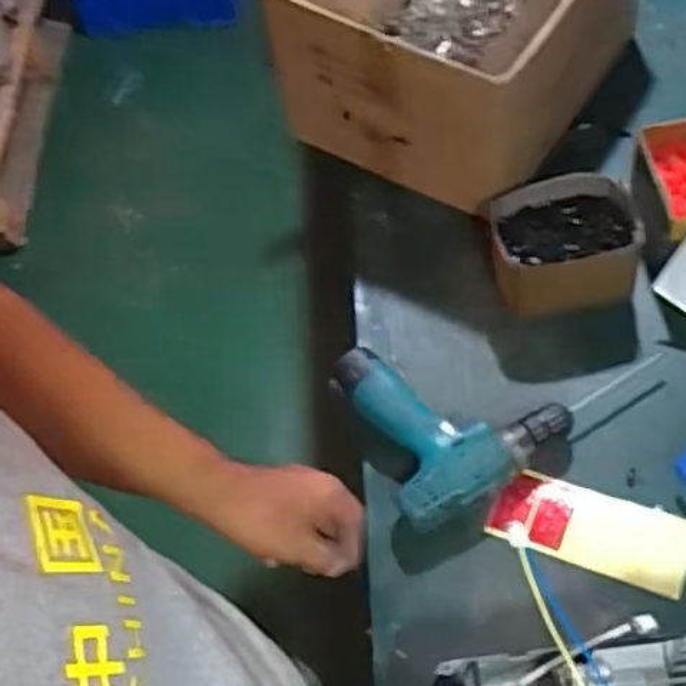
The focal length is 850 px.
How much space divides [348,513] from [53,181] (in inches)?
65.08

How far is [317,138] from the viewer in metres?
1.05

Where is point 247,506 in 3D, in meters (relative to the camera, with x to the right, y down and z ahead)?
(-0.064, 0.114, 0.595)

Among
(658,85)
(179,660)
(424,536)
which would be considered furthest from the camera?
(658,85)

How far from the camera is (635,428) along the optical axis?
0.81 meters

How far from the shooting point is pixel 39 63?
2.34 metres

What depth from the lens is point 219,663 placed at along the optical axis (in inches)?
13.99

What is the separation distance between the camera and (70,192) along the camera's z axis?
2065 millimetres

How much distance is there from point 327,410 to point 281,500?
1.16 m

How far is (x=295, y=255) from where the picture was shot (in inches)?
71.22

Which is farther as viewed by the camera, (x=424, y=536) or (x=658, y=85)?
(x=658, y=85)

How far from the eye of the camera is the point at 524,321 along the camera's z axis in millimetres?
902

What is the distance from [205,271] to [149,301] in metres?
0.14

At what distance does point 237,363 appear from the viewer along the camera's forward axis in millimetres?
1809

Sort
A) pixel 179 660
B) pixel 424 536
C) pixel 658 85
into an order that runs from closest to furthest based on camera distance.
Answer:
pixel 179 660
pixel 424 536
pixel 658 85

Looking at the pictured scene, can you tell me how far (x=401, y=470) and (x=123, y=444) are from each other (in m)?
0.35

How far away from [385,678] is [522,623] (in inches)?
5.08

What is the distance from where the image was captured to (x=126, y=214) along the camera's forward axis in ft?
6.47

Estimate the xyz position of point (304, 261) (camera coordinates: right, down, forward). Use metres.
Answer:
(-0.070, -0.160, 1.799)

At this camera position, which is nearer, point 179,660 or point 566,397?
point 179,660

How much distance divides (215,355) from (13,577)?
157.2 centimetres

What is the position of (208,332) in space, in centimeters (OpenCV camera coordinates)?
(-26.6, -1.3, 182.5)
